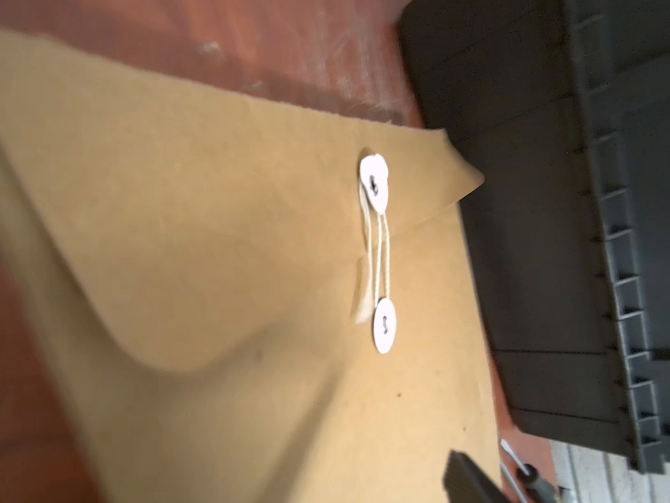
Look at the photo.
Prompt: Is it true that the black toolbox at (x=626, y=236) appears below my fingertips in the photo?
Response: No.

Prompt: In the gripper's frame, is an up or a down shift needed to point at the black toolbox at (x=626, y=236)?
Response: Up.

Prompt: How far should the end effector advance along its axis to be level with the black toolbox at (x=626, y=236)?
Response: 12.8 centimeters.

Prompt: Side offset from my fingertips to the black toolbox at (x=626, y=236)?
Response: Right by 18.2 centimeters.

